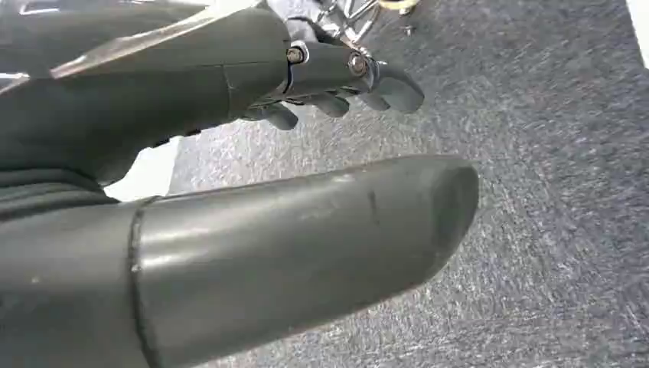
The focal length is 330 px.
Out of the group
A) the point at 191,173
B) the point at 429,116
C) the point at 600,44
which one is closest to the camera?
the point at 600,44

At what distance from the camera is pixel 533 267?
20.50 inches

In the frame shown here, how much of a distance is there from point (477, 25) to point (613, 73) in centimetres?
31.6

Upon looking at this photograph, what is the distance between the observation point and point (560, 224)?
1.701 feet

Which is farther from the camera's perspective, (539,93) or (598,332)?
(539,93)

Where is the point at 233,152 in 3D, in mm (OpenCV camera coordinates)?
(-401, -140, 1360)

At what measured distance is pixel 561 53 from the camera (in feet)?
2.011

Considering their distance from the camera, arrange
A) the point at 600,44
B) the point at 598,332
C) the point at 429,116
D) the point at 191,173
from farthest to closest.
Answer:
the point at 191,173
the point at 429,116
the point at 600,44
the point at 598,332

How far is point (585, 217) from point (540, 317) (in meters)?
0.169

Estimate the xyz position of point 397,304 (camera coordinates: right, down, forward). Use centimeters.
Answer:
(13.2, 23.4, 64.5)

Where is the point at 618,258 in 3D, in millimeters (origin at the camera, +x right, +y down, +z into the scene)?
(409, 103, 461)

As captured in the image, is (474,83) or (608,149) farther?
(474,83)

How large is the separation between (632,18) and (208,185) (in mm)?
1374

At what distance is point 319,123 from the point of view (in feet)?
3.371

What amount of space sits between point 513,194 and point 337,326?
17.82 inches

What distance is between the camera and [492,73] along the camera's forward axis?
692 mm

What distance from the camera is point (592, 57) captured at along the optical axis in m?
0.574

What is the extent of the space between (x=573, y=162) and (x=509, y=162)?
0.098 m

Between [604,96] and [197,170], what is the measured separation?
1.461 metres

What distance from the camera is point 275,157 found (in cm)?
112.6

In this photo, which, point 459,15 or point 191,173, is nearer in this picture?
point 459,15

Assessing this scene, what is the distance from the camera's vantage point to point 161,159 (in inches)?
72.16

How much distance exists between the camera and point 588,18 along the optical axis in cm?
60.3
